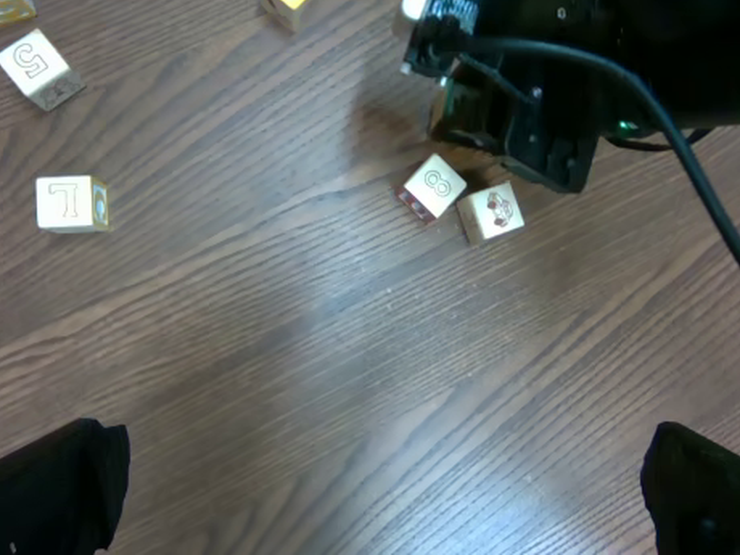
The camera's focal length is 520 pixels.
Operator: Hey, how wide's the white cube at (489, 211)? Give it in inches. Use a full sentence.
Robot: The white cube at (489, 211) is approximately 1.4 inches in width.
